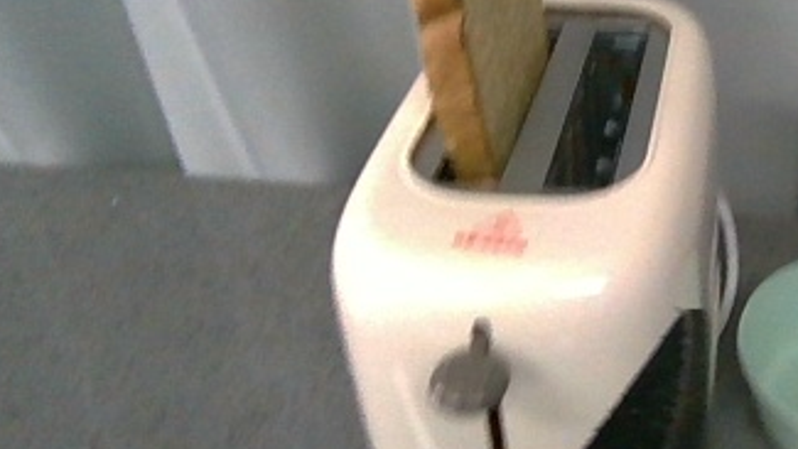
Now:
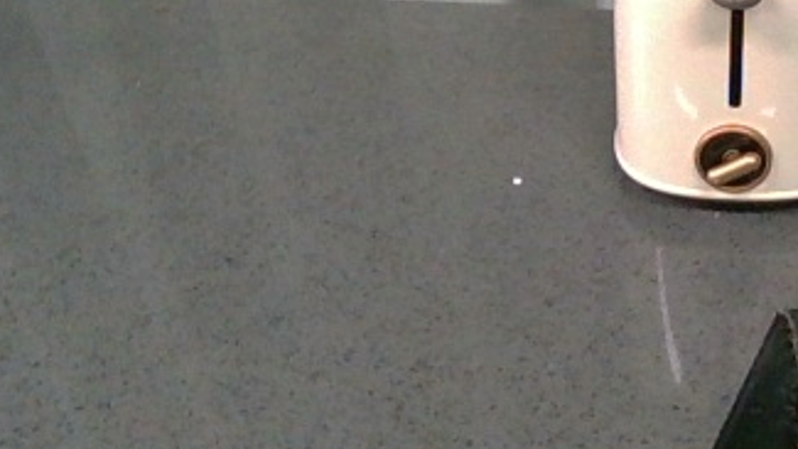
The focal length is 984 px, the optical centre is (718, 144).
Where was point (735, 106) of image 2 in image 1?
out of view
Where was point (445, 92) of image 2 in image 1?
[212, 336]
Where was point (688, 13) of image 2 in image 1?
[423, 376]
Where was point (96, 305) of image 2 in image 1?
out of view
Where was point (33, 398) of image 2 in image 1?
out of view
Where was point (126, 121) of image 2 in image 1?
out of view
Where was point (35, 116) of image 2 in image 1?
out of view
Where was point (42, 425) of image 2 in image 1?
out of view
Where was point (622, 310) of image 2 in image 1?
out of view
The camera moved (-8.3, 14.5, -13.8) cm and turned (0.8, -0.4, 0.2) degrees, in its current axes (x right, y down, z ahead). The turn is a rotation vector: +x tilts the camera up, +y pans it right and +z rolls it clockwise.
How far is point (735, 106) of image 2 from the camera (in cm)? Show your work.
In image 1: out of view, so can't triangulate
Depth: about 48.6 cm
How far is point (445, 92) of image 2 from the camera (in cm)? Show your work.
In image 1: (212, 336)
Lens distortion: small
Corrected for the turn = (212, 336) rotated by (-0.8, 0.4, -0.2) degrees = (220, 351)
Disparity in y = 351 - 92 = 259 px
Pixels from centre = 351 - 144 = 207 px
Depth = (focal length * move down - pixels from centre * move ahead) / disparity = (984 * 14.5 - 207 * (-13.8)) / 259 = (14268 - (-2856.6)) / 259 = 17124.6 / 259 = 66.1 cm
